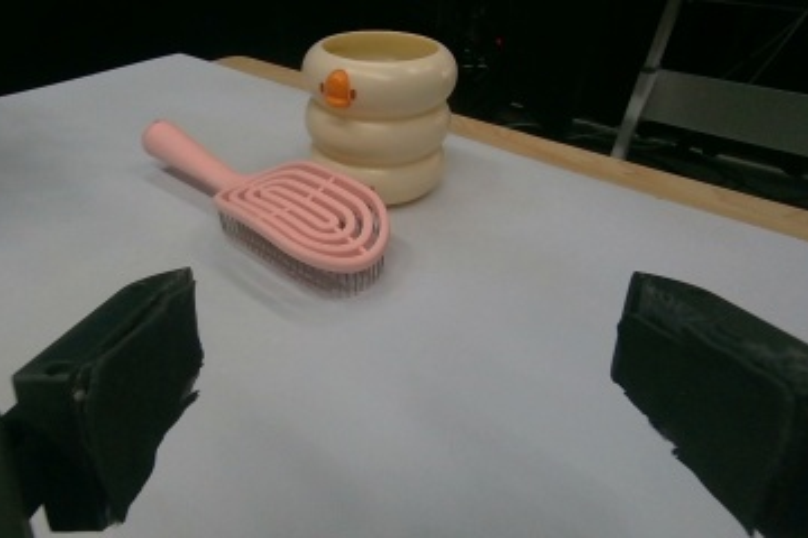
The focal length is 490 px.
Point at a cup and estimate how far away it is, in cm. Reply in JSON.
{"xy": [378, 72], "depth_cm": 28.9}
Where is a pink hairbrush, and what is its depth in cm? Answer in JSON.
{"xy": [301, 214], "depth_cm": 28.4}
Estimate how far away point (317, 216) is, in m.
0.284
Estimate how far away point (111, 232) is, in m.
0.321
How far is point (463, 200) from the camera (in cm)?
35.7
